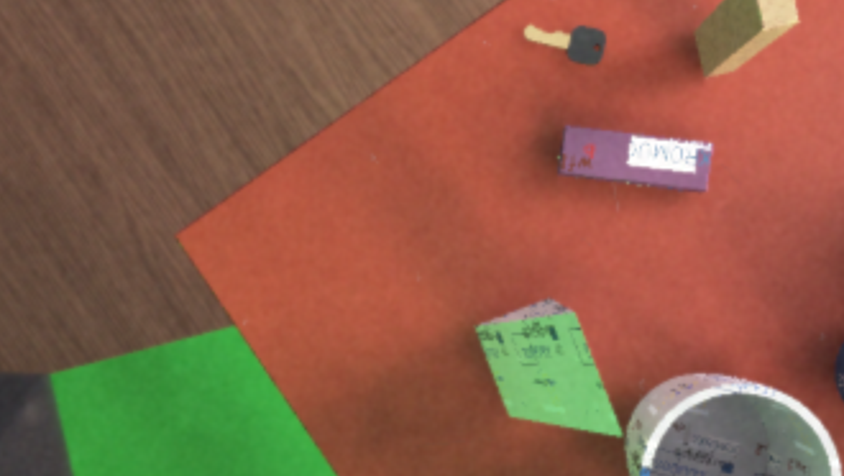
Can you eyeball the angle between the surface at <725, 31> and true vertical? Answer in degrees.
0
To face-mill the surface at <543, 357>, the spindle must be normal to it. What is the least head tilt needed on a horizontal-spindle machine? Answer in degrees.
19
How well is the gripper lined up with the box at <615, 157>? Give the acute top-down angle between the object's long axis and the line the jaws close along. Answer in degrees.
7
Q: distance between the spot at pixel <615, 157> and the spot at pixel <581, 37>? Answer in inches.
3
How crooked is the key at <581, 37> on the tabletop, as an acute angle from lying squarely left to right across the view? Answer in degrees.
14
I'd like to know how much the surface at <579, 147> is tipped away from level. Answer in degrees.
1
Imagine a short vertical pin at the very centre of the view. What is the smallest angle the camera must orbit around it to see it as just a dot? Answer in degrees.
5
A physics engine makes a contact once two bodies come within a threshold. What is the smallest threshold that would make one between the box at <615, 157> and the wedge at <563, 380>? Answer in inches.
3
